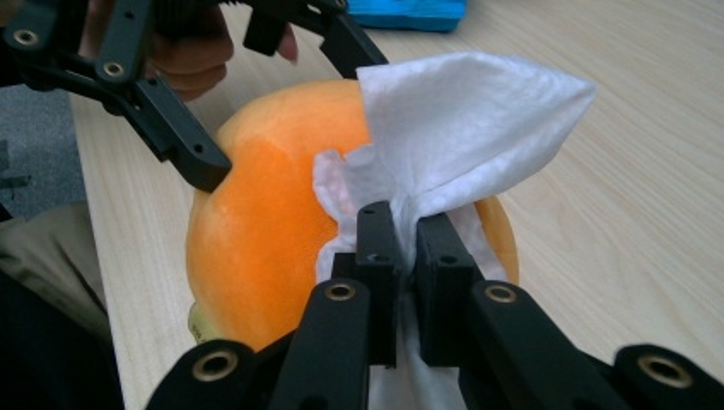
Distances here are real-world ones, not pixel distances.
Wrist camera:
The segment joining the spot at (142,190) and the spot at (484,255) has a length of twenty-two centimetres.
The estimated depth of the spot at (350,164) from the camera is eleven centimetres.
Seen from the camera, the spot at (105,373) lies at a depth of twenty-five centimetres.
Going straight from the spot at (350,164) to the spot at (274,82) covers twenty-two centimetres.
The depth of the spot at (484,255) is eleven centimetres.
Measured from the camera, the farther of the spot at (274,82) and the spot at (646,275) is the spot at (274,82).
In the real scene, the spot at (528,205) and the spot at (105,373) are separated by thirty centimetres, point to point.
